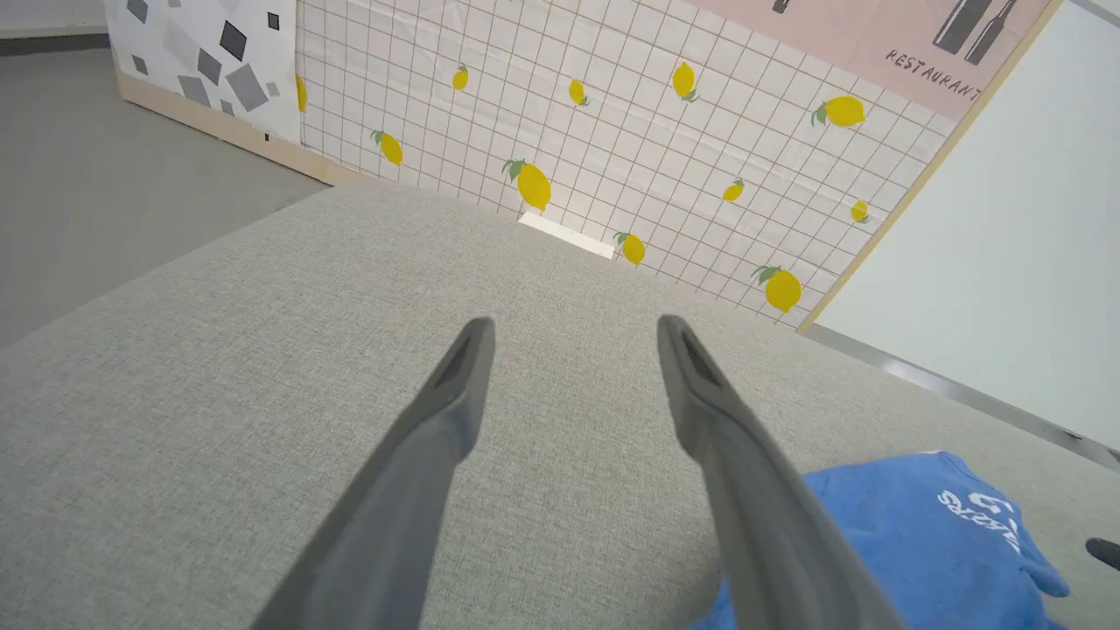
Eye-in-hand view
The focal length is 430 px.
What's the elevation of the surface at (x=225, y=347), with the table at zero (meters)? 0.000 m
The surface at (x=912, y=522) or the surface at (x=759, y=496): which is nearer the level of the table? the surface at (x=912, y=522)
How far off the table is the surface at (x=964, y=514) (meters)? 0.027 m
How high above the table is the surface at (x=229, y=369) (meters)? 0.000 m
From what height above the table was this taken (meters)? 0.199 m
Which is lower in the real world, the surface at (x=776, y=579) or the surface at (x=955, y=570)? the surface at (x=955, y=570)
